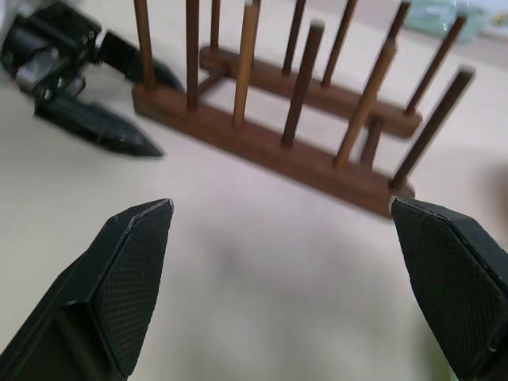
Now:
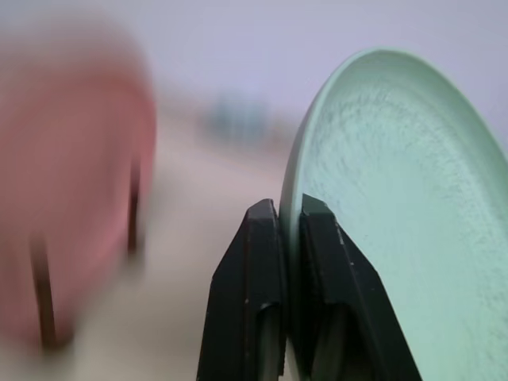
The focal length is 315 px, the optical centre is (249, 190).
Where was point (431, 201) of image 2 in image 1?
out of view
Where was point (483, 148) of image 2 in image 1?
out of view
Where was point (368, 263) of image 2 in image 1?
on the gripper
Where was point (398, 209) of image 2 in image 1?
out of view
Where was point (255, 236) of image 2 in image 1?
on the gripper
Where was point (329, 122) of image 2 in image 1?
out of view
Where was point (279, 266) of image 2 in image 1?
on the gripper
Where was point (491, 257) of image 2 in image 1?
out of view
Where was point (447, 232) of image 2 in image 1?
out of view
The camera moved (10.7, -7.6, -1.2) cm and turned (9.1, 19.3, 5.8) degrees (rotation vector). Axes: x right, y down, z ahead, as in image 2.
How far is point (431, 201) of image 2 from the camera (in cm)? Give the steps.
In image 1: out of view, so can't triangulate
Estimated depth ≈ 16.4 cm
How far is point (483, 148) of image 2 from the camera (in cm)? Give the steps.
In image 1: out of view, so can't triangulate
Estimated depth ≈ 18.9 cm
